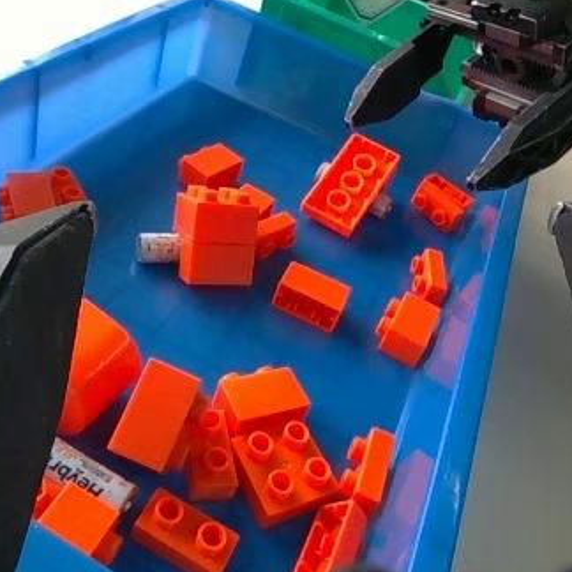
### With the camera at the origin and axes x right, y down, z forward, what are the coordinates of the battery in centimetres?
(-5.8, 8.0, 20.7)

